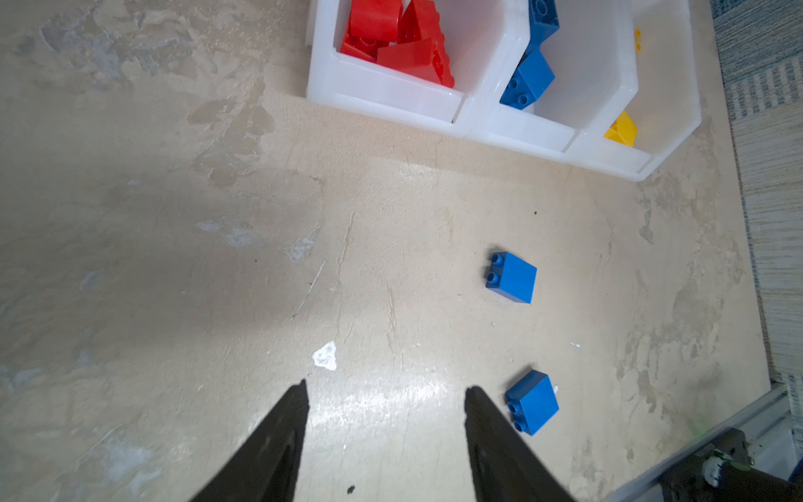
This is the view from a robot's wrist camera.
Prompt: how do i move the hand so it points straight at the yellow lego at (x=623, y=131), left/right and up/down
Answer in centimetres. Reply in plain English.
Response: Move 25.3 centimeters right and 5.3 centimeters up to align with the yellow lego at (x=623, y=131).

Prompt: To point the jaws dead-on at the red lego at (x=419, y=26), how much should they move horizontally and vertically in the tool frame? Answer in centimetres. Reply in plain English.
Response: I'd say 2.6 centimeters right and 12.7 centimeters up.

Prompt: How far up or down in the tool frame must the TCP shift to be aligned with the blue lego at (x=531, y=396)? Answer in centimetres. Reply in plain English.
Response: The gripper's vertical error to the blue lego at (x=531, y=396), expressed in its own frame, is 12.7 centimeters down.

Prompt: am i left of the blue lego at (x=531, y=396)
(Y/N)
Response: Y

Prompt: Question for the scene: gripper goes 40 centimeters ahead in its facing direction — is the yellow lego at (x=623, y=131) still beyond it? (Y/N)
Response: N

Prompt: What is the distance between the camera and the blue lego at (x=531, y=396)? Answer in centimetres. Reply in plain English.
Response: I'd estimate 23.7 centimeters.

